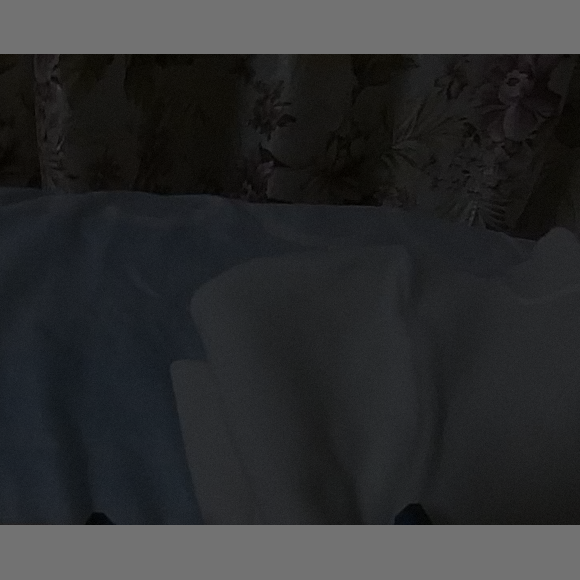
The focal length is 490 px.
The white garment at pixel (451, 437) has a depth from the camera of 5.5 inches.
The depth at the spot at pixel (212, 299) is 6.2 inches.
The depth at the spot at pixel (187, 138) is 21.8 inches.
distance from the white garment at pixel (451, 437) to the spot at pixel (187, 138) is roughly 19.7 inches
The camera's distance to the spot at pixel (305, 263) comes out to 7.1 inches.
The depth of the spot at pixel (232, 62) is 20.1 inches.
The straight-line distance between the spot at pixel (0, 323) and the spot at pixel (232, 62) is 16.5 inches.
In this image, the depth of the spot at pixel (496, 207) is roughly 19.4 inches.
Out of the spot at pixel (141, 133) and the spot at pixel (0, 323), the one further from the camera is the spot at pixel (141, 133).
